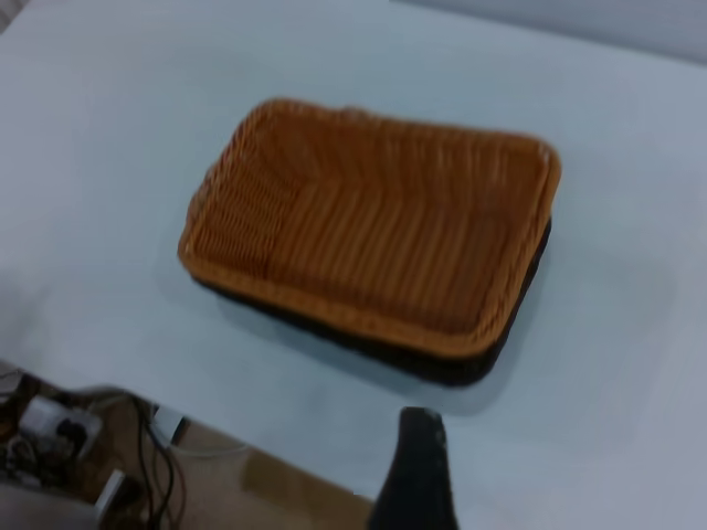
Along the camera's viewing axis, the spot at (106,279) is 74.3 cm out.
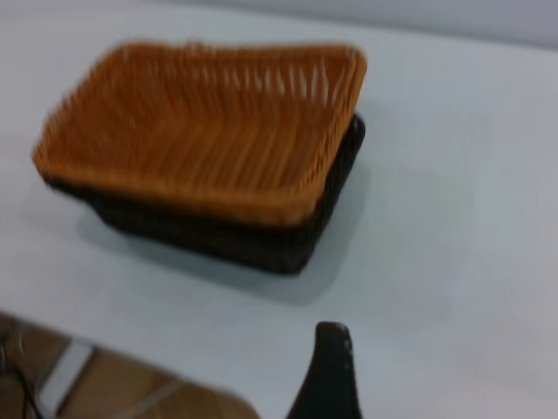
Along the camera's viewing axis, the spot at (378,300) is 52.0 cm out.
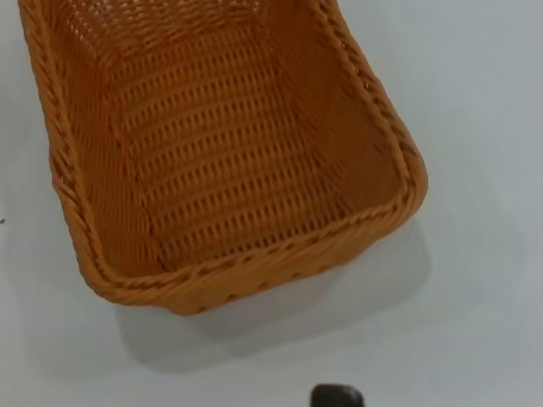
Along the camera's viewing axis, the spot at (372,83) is 50.2 cm out.
